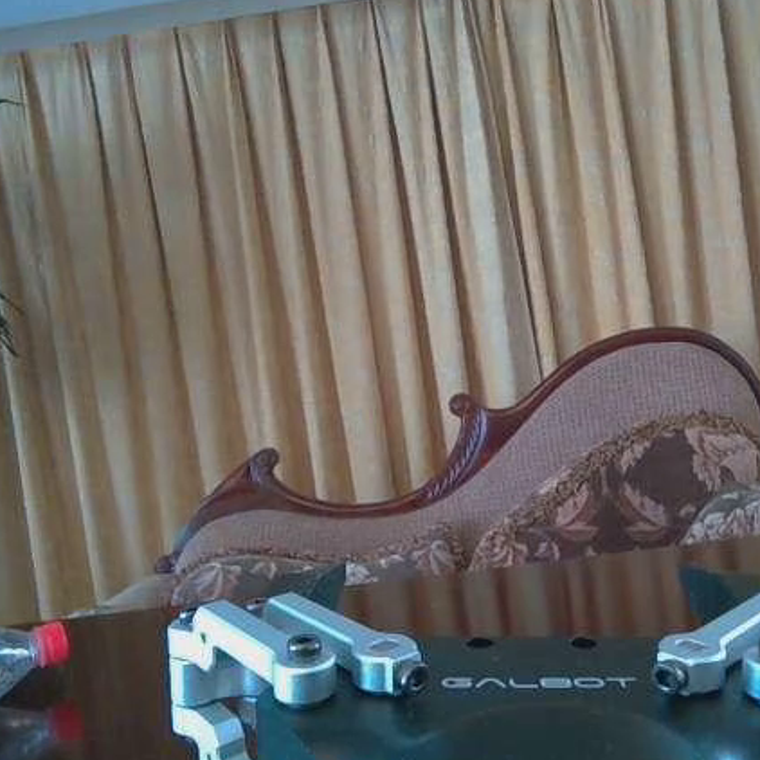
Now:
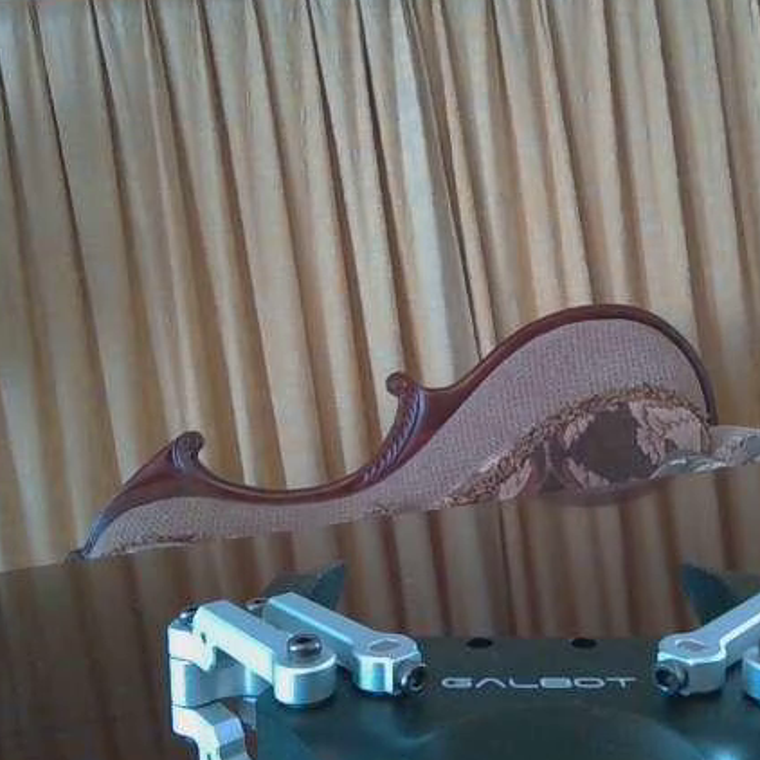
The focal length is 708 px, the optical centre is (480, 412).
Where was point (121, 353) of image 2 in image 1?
[203, 369]
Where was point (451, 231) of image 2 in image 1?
[513, 250]
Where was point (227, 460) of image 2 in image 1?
[301, 474]
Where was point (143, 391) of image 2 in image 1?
[223, 404]
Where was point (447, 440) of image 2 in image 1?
[508, 459]
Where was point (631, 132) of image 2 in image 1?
[693, 147]
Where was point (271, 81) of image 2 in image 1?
[341, 109]
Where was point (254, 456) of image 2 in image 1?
[326, 471]
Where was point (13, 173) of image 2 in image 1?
[107, 202]
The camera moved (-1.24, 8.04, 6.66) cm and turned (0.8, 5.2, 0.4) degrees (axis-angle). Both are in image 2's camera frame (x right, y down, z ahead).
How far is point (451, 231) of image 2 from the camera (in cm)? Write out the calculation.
In image 1: (513, 250)
Lens distortion: small
Corrected for the turn = (513, 250) rotated by (-0.8, -5.2, -0.4) degrees = (448, 260)
Parallax in y = 260 - 231 = 29 px
Pixels from centre = 260 - 412 = -152 px
Depth = (focal length * move down - pixels from centre * move ahead) / parallax = (708 * 8.04 - (-152) * 6.66) / 29 = (5692.32 - (-1012.32)) / 29 = 6704.64 / 29 = 231.2 cm
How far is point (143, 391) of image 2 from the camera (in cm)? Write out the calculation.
In image 1: (223, 404)
Lens distortion: small
Corrected for the turn = (223, 404) rotated by (-0.8, -5.2, -0.4) degrees = (148, 416)
Parallax in y = 416 - 391 = 25 px
Pixels from centre = 416 - 412 = 4 px
Depth = (focal length * move down - pixels from centre * move ahead) / parallax = (708 * 8.04 - 4 * 6.66) / 25 = (5692.32 - 26.64) / 25 = 5665.68 / 25 = 226.6 cm
